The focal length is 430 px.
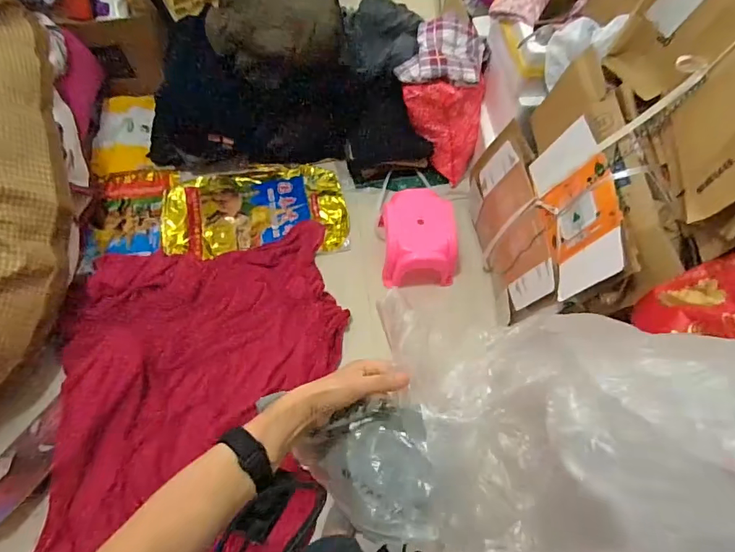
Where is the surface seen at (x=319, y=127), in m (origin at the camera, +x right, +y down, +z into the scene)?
(-0.174, -0.534, 1.567)

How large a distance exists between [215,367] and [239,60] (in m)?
0.966

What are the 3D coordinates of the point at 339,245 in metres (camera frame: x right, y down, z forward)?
(-0.099, -0.109, 1.549)

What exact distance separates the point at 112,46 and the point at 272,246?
938mm

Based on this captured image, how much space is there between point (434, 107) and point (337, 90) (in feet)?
1.112

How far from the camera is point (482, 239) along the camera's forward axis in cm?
146.4

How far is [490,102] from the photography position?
1.491m

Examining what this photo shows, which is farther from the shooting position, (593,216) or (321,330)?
(321,330)

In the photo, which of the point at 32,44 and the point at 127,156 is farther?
the point at 127,156

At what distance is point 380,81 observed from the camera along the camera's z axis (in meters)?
1.498

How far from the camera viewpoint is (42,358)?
128.2cm

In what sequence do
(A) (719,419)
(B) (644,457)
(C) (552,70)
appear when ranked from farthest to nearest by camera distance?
(C) (552,70) → (B) (644,457) → (A) (719,419)

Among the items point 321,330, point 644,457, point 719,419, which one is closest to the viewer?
point 719,419

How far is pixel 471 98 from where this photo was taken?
1.457 m

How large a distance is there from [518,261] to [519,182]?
0.721 feet

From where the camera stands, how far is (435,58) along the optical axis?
1.373m

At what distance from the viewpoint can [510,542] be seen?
1.328 ft

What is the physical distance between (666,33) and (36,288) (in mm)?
1647

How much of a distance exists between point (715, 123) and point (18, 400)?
181.7 centimetres

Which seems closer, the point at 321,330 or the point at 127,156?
the point at 321,330

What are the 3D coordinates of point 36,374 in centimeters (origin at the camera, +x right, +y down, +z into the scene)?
(-97.9, 29.1, 128.5)

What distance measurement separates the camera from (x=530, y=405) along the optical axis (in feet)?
1.392

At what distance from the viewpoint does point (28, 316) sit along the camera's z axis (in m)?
1.183
